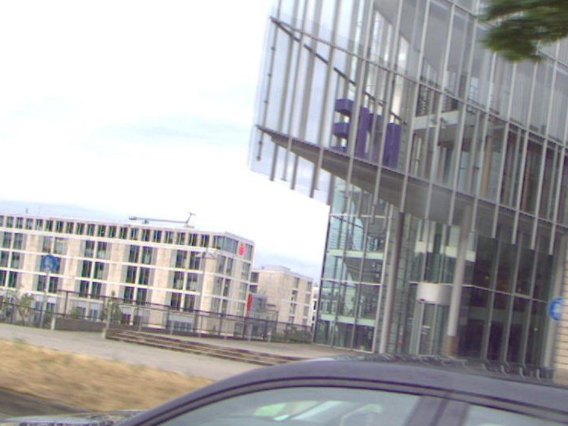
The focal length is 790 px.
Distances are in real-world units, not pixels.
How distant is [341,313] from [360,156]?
1524 centimetres

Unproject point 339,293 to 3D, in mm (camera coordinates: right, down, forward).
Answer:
(3195, 4408, 44998)

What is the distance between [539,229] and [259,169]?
17.5 meters

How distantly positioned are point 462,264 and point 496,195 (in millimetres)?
3605

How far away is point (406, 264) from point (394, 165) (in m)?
14.0

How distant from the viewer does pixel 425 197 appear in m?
34.0

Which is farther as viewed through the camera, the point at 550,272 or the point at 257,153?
the point at 550,272

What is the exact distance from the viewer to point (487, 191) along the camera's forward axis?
36.6 m

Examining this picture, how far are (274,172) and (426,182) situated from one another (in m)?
7.51

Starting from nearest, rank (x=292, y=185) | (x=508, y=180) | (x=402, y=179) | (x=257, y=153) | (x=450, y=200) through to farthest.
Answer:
(x=257, y=153), (x=292, y=185), (x=402, y=179), (x=450, y=200), (x=508, y=180)

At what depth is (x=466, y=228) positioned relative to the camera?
1379 inches

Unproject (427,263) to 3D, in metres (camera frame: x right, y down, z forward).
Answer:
(7.03, 2.37, 38.57)

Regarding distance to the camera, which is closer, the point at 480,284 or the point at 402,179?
the point at 402,179

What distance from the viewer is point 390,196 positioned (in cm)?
3465

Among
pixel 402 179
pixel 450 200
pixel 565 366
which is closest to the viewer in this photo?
pixel 565 366

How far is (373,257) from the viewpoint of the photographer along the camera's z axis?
146ft

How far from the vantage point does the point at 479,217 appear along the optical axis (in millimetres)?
36404

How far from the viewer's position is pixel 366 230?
44741 mm

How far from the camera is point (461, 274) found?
1367 inches

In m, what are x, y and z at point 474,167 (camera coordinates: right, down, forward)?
(8.40, -1.90, 35.20)

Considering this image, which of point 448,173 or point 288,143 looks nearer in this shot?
point 288,143

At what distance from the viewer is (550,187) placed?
3866cm

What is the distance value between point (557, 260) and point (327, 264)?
14.4 meters
